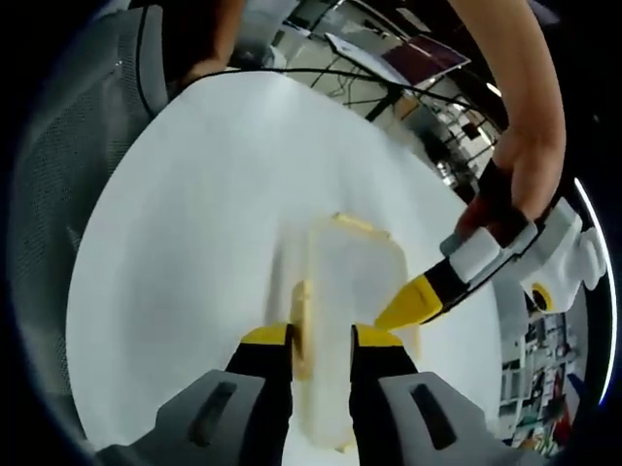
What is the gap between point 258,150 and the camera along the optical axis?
0.244 m

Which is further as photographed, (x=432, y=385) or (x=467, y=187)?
(x=467, y=187)

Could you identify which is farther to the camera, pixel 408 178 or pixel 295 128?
pixel 408 178

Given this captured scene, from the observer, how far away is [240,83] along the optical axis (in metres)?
0.297

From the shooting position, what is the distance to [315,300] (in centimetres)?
19.9

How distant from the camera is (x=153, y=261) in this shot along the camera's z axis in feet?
0.426

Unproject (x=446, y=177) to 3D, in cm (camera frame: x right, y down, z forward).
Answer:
(289.1, -134.8, 389.9)

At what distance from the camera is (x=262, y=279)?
7.12 inches

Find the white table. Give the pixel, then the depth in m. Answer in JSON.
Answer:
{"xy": [185, 263], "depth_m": 0.146}

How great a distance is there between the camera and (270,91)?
33.2cm

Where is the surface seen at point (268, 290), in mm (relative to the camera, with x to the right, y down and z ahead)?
(-46, 49, 179)

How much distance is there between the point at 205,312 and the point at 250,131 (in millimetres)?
237

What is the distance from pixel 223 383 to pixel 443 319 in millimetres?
396

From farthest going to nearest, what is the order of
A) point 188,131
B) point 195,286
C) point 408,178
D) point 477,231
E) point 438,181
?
point 438,181
point 408,178
point 188,131
point 195,286
point 477,231

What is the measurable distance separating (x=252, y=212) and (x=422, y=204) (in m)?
0.418

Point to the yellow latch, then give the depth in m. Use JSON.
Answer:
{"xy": [300, 325], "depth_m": 0.118}

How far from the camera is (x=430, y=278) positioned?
4.68 inches

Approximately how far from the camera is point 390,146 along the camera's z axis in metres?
0.523

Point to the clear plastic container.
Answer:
(350, 321)

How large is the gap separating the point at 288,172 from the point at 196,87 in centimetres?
23.7
